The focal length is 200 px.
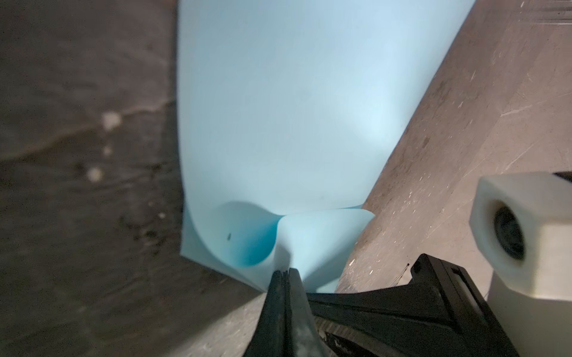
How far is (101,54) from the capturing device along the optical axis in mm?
30

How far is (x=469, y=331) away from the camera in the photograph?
93 mm

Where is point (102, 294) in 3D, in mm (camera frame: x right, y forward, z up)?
(-42, 46, -27)

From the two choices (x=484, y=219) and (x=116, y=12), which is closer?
(x=116, y=12)

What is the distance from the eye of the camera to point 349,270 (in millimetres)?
182

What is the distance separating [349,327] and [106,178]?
0.116 metres

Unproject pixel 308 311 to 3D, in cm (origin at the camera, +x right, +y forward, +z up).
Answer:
(0.8, 7.0, -4.7)

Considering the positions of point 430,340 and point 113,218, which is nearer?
point 113,218

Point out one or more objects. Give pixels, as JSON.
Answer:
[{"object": "sheet", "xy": [294, 108]}]

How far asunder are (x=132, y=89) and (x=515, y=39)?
0.361 meters

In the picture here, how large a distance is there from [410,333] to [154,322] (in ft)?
0.353

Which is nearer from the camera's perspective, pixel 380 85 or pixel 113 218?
pixel 113 218

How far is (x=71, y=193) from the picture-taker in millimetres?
34

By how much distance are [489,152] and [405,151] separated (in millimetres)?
658

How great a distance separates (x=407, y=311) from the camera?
10.3cm

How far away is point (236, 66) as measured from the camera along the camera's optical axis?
42mm

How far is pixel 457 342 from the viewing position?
88 millimetres

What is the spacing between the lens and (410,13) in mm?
63
